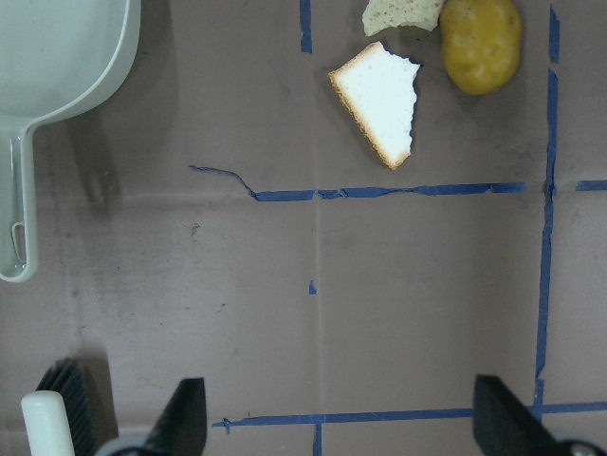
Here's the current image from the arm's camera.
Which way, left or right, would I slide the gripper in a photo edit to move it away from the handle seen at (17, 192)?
right

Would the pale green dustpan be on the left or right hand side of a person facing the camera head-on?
right

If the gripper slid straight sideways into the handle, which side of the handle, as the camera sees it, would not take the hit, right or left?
left

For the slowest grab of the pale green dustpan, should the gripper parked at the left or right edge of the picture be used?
right

